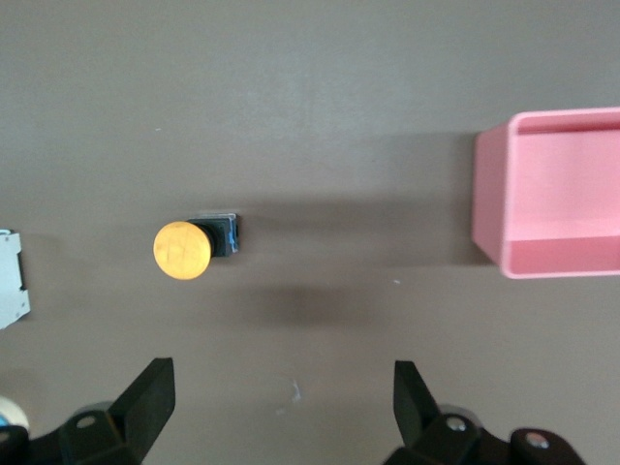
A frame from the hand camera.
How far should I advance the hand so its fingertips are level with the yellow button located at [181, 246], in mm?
Still 85 mm.
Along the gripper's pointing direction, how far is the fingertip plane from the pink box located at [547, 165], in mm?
About 150 mm.
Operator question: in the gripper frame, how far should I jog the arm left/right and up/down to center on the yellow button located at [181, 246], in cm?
It's 7.3 cm left and 4.2 cm up in the gripper's frame.
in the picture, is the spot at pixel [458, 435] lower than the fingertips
Yes.
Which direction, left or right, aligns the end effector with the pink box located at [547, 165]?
Right, I think.
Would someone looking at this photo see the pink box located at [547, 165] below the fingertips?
No.
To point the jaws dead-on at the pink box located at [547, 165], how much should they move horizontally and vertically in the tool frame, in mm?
To center the pink box located at [547, 165] on the tool axis, the gripper moves 204 mm right and 99 mm up.
